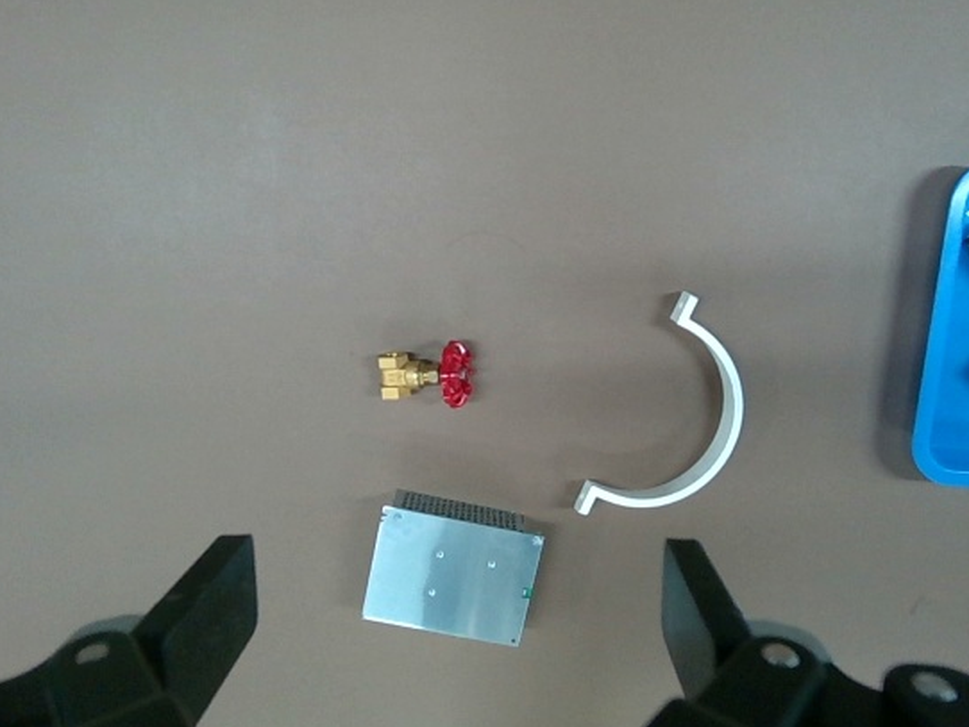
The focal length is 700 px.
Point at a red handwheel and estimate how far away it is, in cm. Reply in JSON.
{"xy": [455, 370], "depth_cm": 52.8}
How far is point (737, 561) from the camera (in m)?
0.595
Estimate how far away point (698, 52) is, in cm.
54.2
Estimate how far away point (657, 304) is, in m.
0.566
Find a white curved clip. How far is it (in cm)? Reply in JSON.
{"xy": [717, 454], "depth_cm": 56.1}
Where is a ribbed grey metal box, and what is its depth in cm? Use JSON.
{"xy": [455, 561], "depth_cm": 54.9}
